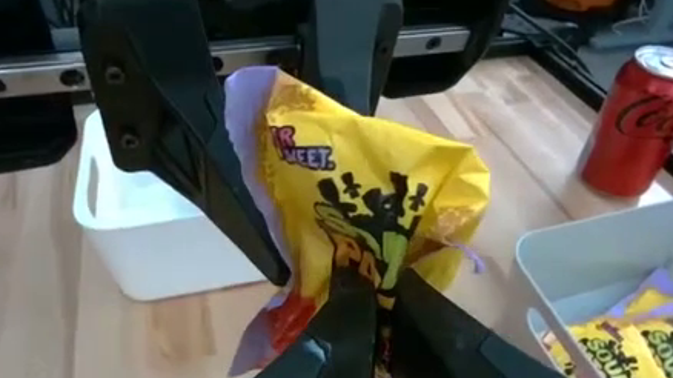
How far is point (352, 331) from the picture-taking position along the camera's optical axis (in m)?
0.074

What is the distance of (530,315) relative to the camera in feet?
0.934

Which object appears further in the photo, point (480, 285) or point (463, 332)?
point (480, 285)

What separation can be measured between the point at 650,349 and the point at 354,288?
293mm

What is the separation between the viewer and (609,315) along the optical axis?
33.3 centimetres

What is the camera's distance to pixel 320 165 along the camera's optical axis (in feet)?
0.323

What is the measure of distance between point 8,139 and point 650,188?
0.501 m

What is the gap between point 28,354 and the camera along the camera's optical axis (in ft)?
1.026

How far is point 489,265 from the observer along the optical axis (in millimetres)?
387

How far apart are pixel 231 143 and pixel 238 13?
54mm

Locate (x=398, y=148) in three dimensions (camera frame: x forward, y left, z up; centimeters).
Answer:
(9.3, -1.2, 0.7)

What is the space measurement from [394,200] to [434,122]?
454 millimetres

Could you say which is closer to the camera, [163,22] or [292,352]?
[292,352]

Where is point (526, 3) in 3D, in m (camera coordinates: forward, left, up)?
(2.886, -1.084, 1.056)

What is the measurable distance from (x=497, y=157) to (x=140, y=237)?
34.0 centimetres

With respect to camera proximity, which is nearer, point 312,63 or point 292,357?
point 292,357

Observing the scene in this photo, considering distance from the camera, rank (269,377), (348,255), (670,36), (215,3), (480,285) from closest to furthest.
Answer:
(269,377) → (348,255) → (215,3) → (480,285) → (670,36)

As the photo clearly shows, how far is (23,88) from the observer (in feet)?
0.463

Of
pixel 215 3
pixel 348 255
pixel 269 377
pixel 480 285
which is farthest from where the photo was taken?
pixel 480 285

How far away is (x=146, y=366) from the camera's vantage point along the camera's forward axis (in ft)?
1.019

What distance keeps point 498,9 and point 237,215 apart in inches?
4.70

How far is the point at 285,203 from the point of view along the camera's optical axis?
0.110 metres

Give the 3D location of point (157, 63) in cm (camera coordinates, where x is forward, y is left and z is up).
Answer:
(12.6, 4.4, 3.1)
